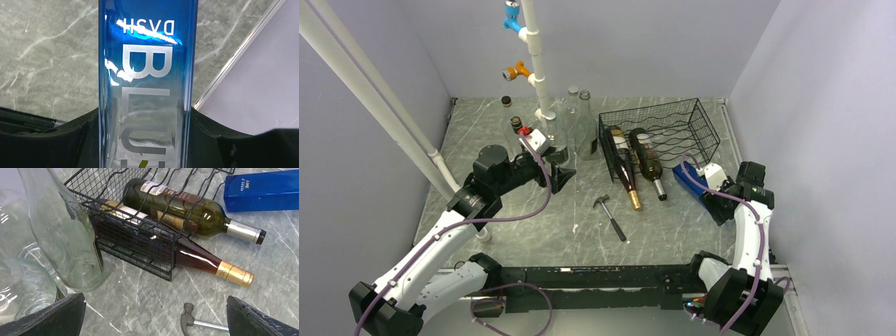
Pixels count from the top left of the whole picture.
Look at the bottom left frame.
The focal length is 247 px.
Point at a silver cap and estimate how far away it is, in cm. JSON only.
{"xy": [244, 231], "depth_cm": 45.7}
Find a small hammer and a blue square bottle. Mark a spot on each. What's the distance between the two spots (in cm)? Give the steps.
Small hammer: pixel (197, 323), depth ≈ 42.1 cm
Blue square bottle: pixel (283, 189), depth ≈ 46.8 cm
Offset across the image ≈ 30.0 cm
Depth offset = 46.8 - 42.1 = 4.7 cm
Total distance = √(offset across the image² + depth offset²) = √(30.0² + 4.7²) = 30.4 cm
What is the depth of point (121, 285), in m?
0.463
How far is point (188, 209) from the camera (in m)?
0.466
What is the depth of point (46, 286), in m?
0.316
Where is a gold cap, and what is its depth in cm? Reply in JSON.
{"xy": [235, 273], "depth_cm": 42.6}
